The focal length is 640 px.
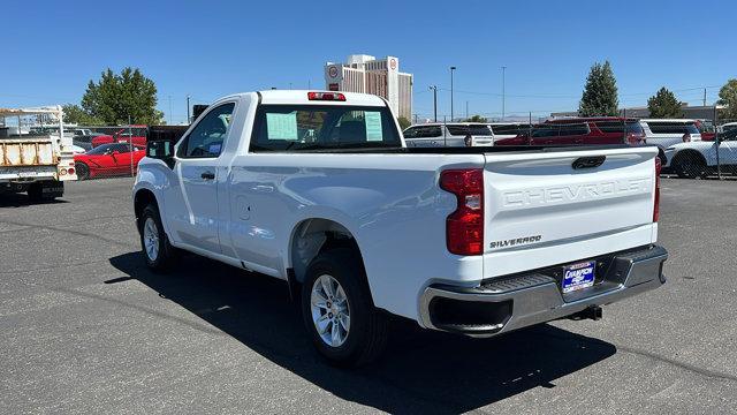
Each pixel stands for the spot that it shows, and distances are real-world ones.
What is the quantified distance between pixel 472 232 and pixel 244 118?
9.37 feet

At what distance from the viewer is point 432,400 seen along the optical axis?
13.0ft

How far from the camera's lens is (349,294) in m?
4.18

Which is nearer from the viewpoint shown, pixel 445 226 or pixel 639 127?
pixel 445 226

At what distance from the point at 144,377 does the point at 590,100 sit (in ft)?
257

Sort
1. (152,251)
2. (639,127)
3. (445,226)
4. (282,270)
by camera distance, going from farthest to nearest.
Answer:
(639,127)
(152,251)
(282,270)
(445,226)

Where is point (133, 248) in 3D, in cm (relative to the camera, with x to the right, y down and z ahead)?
(-339, 59, 920)

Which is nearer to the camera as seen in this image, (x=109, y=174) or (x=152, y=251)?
(x=152, y=251)

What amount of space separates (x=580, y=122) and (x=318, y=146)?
19456 millimetres

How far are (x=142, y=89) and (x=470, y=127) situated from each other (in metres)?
44.1

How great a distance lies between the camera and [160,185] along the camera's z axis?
6859 millimetres

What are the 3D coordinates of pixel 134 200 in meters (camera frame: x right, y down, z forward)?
(-2.82, -0.09, 7.68)

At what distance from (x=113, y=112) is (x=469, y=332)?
63.2 meters

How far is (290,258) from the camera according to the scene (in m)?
4.84

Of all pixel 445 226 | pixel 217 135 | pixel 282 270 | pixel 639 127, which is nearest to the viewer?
pixel 445 226

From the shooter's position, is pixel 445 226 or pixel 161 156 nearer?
pixel 445 226

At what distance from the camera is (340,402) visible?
155 inches

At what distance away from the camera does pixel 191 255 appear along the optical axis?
836 centimetres

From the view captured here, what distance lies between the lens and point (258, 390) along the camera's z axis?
414 centimetres

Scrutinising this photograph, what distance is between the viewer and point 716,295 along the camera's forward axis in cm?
624

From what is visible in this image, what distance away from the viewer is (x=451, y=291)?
3.49m

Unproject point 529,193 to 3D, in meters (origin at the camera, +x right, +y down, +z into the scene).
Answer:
(0.92, -0.08, 3.65)

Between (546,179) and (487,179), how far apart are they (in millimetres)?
479
